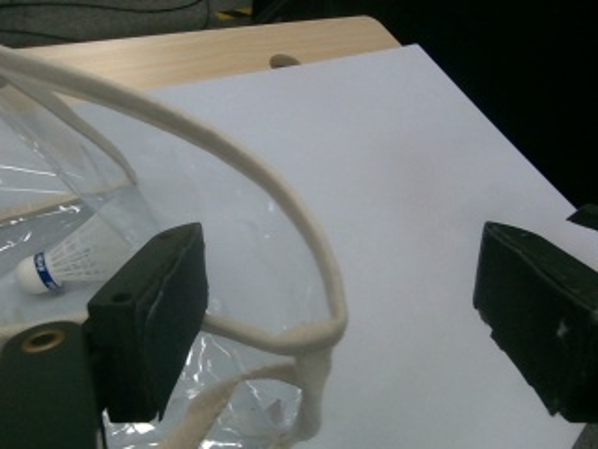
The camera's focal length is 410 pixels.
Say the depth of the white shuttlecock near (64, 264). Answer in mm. Roughly 286 mm from the viewpoint.
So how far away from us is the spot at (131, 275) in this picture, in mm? It's 72 mm away.
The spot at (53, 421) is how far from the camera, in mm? Roughly 48 mm from the viewpoint.
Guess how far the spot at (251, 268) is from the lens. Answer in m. 0.342 m or so.
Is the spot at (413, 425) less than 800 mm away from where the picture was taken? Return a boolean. true
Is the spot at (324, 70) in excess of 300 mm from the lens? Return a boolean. true
